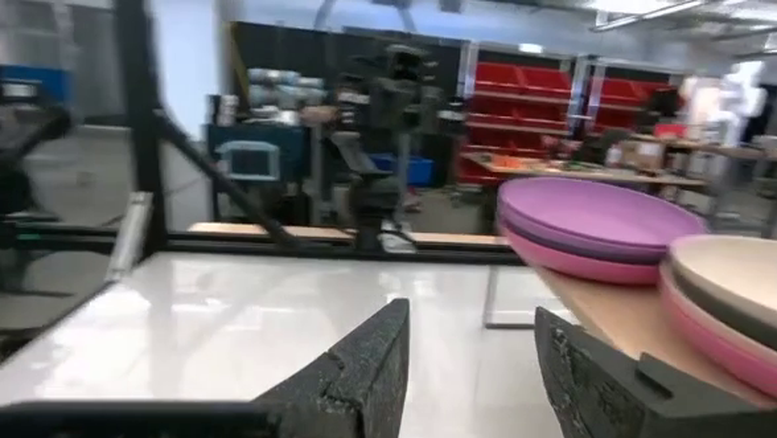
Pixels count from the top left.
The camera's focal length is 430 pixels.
<question>How far left/right must the TCP travel to sit in line with the purple plate near (x=615, y=213)?
[A] left by 19 cm
[B] right by 19 cm</question>
<answer>B</answer>
<question>How much reach is still needed along the approach axis to get level with the purple plate near (x=615, y=213)?
[A] 34 cm
[B] 20 cm
[C] 56 cm</question>
<answer>A</answer>
